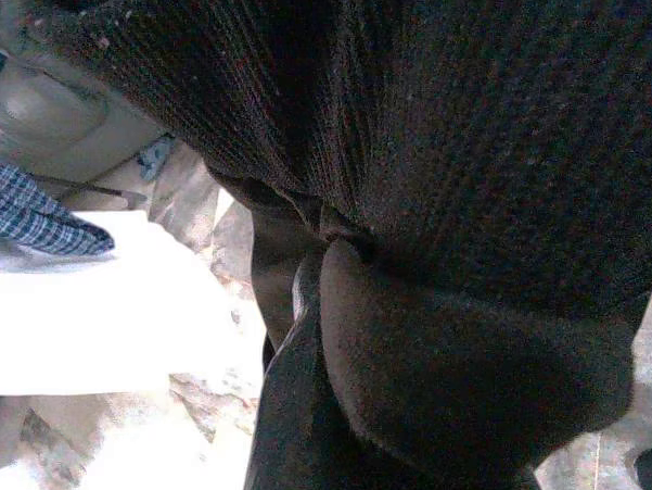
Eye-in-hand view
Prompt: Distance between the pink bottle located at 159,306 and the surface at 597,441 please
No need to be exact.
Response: not in the image

